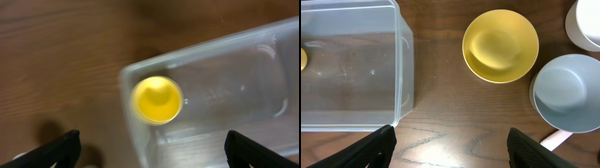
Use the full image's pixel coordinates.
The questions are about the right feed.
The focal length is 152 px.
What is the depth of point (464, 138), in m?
0.28
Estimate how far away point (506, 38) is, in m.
0.28
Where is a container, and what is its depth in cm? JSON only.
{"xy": [400, 56], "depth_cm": 20.8}
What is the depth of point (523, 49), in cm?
26.6
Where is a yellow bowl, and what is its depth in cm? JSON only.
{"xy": [501, 45], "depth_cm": 28.3}
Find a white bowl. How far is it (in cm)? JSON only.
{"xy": [586, 23], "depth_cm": 27.1}
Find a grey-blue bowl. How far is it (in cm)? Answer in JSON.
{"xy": [565, 94], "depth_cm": 26.9}
